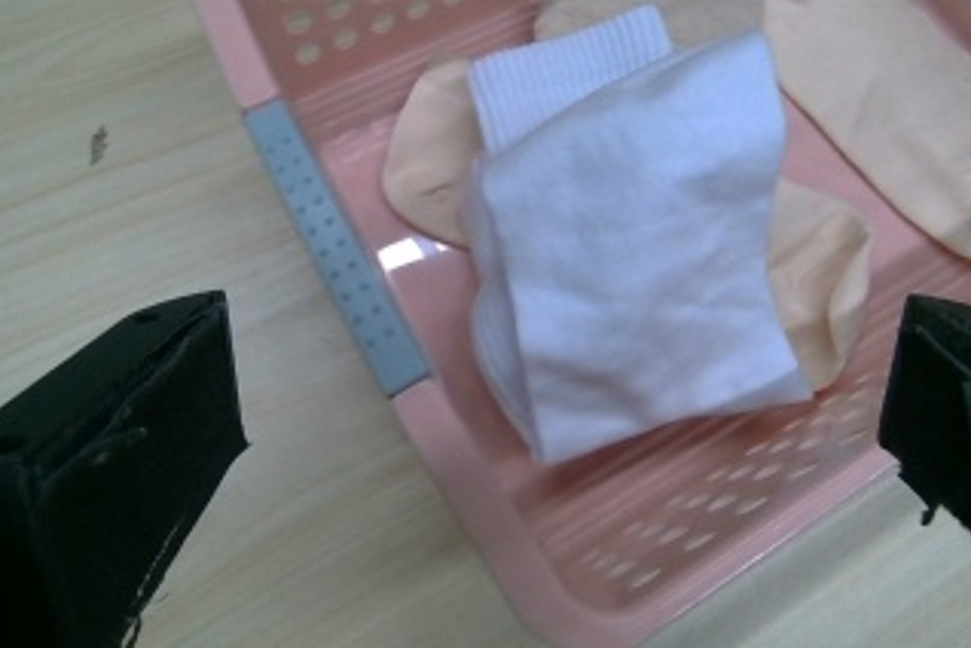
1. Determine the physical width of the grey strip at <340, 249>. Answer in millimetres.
11mm
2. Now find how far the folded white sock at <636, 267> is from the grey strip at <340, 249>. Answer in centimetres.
8.1cm
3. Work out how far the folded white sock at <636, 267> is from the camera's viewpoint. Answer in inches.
7.2in
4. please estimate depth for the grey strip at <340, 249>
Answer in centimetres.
15.1cm
